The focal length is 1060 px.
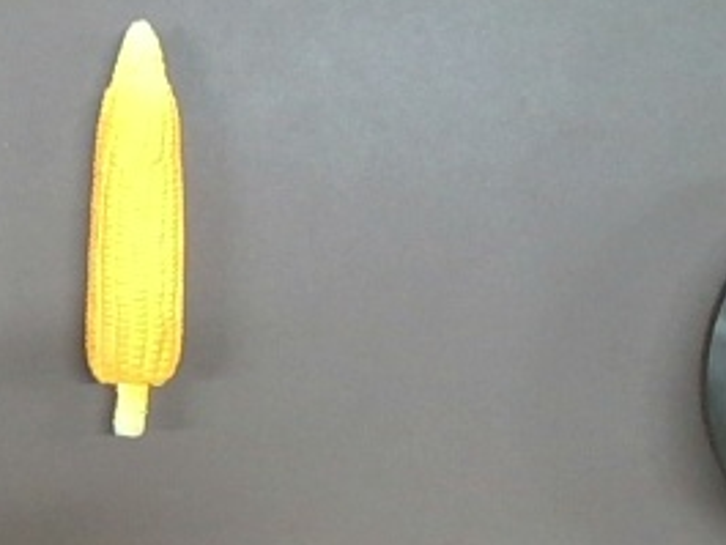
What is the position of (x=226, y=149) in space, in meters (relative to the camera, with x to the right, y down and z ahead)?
(-0.072, -0.064, 0.564)

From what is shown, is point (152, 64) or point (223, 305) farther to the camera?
point (223, 305)

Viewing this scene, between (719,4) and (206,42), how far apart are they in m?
0.263

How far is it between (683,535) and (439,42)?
308 mm

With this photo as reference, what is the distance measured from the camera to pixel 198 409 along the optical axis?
57.3cm

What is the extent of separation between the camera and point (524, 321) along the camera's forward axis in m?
0.596

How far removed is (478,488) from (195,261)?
0.666 feet

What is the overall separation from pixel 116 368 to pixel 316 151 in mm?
154

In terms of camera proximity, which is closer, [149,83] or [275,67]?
[149,83]

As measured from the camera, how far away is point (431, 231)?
1.914 feet

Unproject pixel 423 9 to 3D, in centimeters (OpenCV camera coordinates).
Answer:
(2.8, -13.2, 57.2)

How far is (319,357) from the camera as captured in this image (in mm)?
581

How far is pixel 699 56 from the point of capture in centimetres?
59.6

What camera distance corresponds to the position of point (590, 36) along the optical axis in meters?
0.586

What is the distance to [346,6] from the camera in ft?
1.858

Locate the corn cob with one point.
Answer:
[135,228]

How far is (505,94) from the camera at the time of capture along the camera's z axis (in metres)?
0.583
